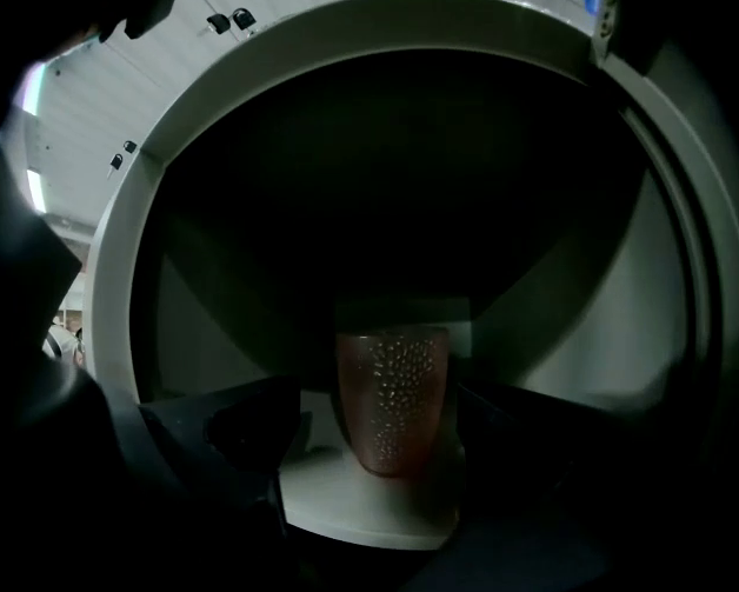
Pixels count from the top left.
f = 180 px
Less than 70 cm from the camera: is that where the surface at (x=479, y=327) is?
A. Yes B. No
=> A. Yes
For this image, determine the depth of the surface at (x=280, y=343).
A. 12.5 cm B. 22.5 cm
=> B. 22.5 cm
Depth order question: does the surface at (x=213, y=376) come after the surface at (x=357, y=299) going away from the camera?
A. Yes B. No
=> B. No
Which one is less deep in the scene, the surface at (x=213, y=363) or the surface at (x=514, y=337)?
A. the surface at (x=514, y=337) B. the surface at (x=213, y=363)
=> B. the surface at (x=213, y=363)
Depth estimate for the surface at (x=271, y=332), please.
A. 20.9 cm B. 40.5 cm
=> A. 20.9 cm
